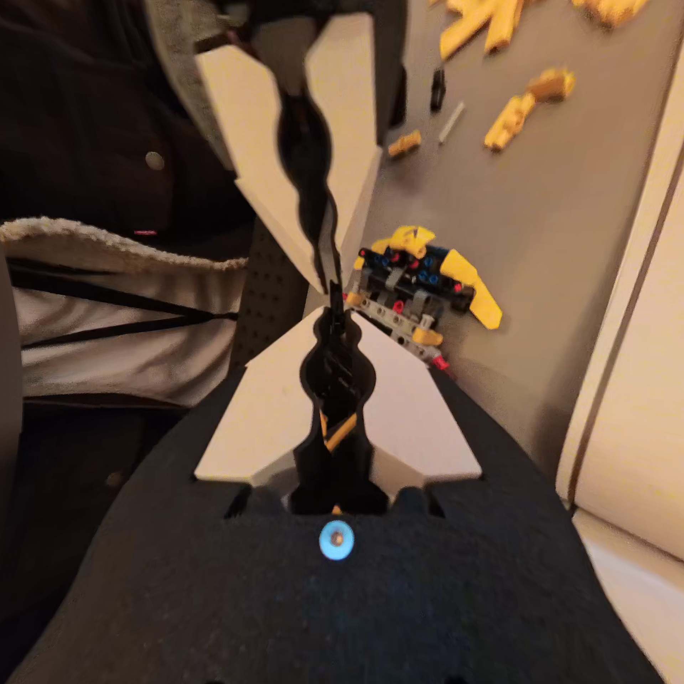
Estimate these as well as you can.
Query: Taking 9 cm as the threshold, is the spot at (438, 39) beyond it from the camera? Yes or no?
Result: Yes
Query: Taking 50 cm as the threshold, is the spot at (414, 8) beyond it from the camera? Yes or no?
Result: No
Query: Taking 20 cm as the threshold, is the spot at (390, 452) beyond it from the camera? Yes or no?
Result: No
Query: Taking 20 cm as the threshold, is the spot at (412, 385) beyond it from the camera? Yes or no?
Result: No
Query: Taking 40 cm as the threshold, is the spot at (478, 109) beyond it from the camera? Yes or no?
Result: No
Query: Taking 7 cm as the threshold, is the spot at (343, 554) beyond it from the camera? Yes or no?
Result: No
